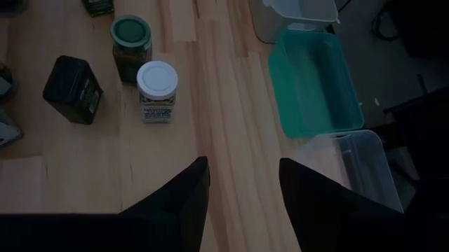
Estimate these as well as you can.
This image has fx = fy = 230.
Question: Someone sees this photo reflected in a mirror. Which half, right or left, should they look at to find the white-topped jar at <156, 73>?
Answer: right

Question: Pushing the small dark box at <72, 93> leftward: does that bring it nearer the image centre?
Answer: no

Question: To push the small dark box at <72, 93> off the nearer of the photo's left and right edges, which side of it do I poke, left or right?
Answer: right

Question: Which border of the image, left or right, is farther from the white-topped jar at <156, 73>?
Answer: right

